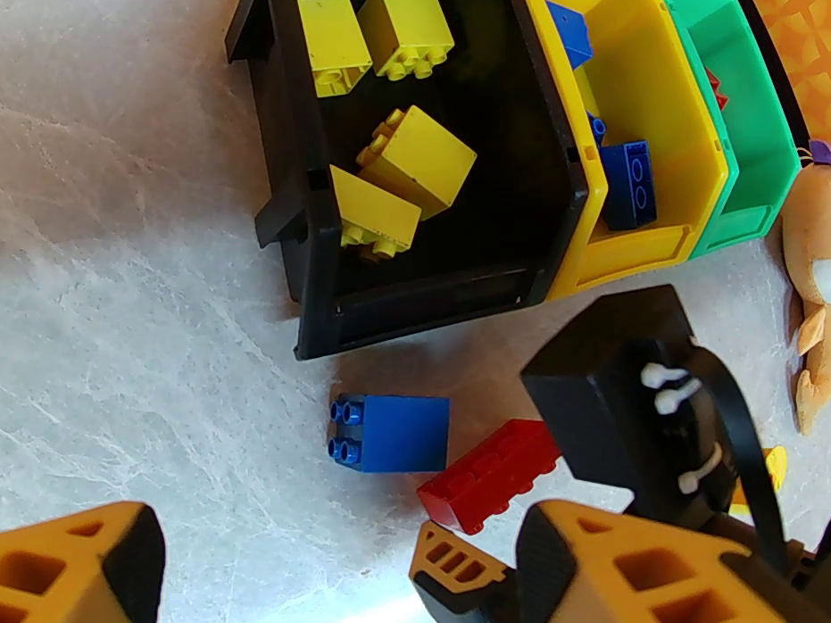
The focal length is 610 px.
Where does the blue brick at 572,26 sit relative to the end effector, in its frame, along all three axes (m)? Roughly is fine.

About 0.16 m to the right, 0.04 m up and 0.27 m forward.

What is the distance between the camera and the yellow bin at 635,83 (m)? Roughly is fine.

Roughly 0.32 m from the viewpoint.

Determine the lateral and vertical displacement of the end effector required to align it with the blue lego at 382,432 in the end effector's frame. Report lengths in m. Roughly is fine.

The in-plane displacement from the gripper axis to the blue lego at 382,432 amounts to 0.03 m to the right and 0.09 m down.

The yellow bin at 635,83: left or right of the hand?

Going by the photo, right.

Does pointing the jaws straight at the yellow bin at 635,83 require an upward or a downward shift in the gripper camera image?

Up, in the image.

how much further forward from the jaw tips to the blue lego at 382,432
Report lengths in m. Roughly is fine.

Estimated 0.10 m.

